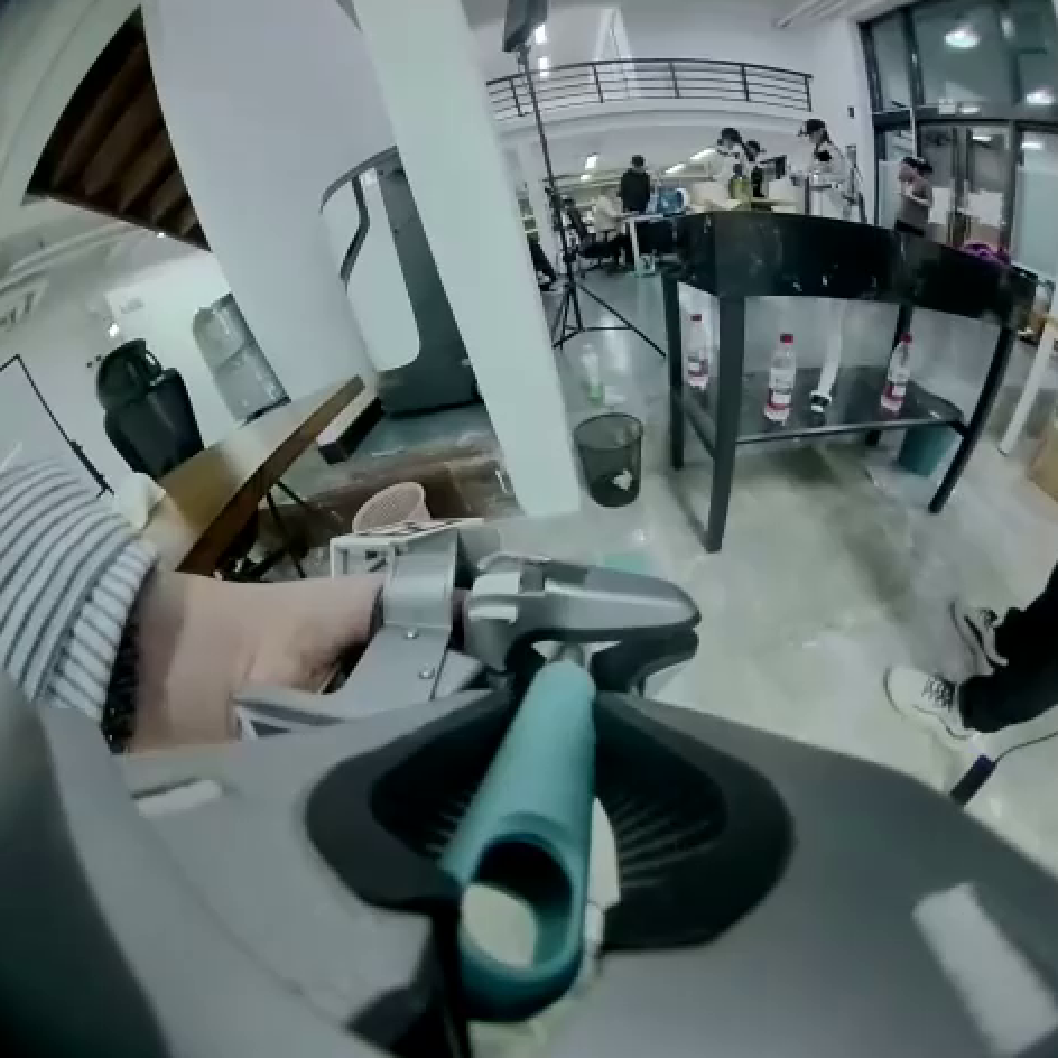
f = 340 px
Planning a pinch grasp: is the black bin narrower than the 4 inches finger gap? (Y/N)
N
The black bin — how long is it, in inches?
About 13.2 inches
